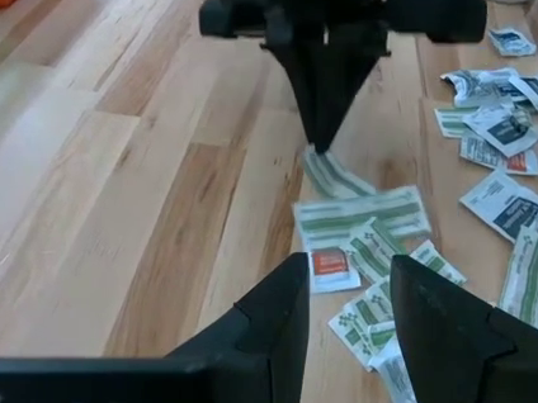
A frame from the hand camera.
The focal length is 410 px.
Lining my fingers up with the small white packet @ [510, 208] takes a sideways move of 12.6 centimeters right.
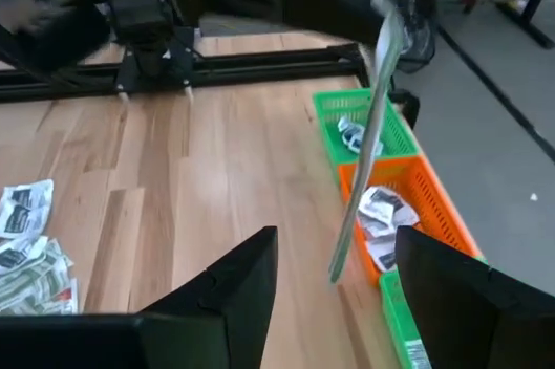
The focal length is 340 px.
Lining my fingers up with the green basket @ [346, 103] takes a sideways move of 4.6 centimeters right.
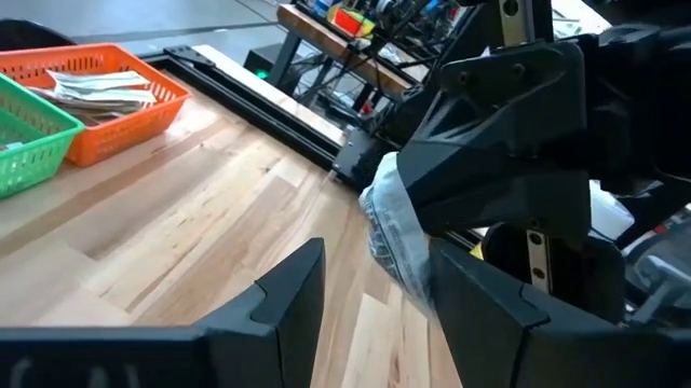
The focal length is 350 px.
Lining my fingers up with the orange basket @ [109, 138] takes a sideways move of 23.3 centimeters left.
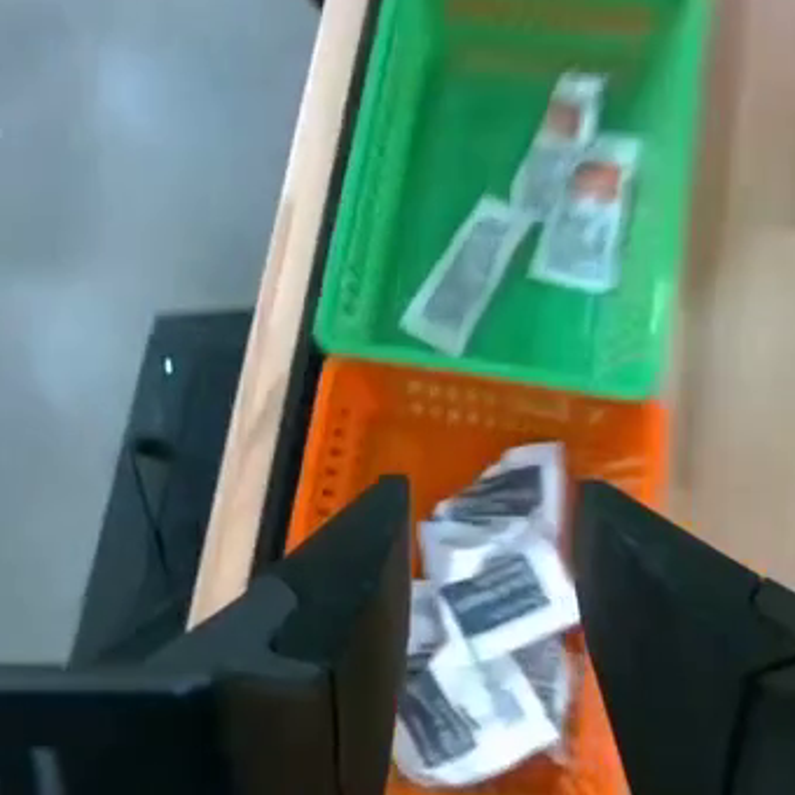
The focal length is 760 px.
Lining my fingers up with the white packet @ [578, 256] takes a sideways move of 4.5 centimeters right.
